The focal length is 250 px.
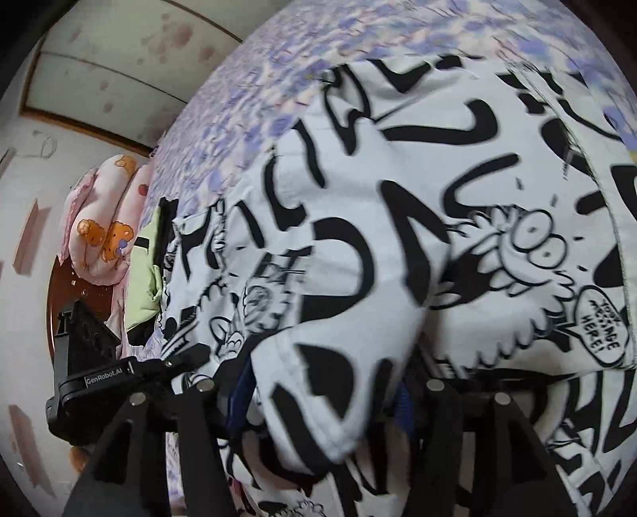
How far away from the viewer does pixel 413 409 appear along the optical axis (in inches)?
2.69

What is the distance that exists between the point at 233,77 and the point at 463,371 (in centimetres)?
88.5

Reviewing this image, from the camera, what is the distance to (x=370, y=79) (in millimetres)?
165

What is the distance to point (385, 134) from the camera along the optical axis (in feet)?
0.531

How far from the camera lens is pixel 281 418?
0.081 m

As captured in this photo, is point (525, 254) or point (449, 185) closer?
point (525, 254)

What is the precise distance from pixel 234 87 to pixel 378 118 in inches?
22.42

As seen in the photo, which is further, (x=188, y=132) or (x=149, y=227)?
(x=188, y=132)

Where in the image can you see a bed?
(303, 60)

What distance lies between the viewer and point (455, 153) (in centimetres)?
12.8

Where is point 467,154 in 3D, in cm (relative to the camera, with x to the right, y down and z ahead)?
(9.4, -7.6, 12.3)

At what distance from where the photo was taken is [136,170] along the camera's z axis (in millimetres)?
1010

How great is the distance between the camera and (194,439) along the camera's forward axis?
0.051 meters

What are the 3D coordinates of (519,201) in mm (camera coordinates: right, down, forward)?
(114, -41, 101)

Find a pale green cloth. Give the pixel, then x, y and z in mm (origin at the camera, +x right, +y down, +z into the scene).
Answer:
[145,275], at (-381, 5, 437)

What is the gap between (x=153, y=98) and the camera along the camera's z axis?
4.214 ft

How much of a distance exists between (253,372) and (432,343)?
0.320 ft

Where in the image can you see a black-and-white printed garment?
(398,223)

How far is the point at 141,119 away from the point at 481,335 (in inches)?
99.67

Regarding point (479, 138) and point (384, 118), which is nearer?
point (479, 138)
